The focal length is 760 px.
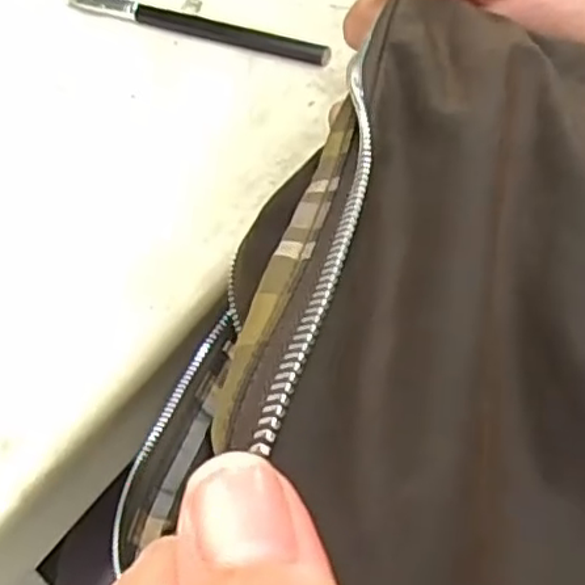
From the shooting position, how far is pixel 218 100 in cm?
38.9

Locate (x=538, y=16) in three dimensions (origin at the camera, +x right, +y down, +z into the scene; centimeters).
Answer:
(8.7, -9.8, 27.2)

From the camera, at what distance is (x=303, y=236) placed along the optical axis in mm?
166

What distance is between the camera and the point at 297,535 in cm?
10.6

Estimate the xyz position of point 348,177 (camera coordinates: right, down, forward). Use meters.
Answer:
(0.013, -0.028, 0.184)

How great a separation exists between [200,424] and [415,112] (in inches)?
5.90

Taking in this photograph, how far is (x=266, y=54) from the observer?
0.41 metres

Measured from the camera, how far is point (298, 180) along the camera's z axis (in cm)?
29.1

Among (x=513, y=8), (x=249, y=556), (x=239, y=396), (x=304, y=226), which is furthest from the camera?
(x=513, y=8)

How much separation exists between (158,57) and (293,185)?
0.17 metres

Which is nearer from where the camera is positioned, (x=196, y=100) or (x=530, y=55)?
(x=530, y=55)

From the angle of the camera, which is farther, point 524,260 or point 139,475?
point 139,475

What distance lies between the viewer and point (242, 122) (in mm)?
377

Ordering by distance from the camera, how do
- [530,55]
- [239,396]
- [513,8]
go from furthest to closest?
[513,8], [530,55], [239,396]

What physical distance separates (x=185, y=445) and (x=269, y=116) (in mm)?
171

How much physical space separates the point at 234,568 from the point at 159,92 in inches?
13.46

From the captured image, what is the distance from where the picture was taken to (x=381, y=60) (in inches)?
9.18

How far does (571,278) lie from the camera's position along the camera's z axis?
0.18 metres

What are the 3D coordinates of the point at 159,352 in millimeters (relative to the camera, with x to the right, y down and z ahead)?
(-53, 24, 301)

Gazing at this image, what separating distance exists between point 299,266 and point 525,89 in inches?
4.21

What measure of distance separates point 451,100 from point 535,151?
0.03 m

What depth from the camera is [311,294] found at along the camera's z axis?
0.15 m

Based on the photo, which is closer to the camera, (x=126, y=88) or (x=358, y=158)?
(x=358, y=158)
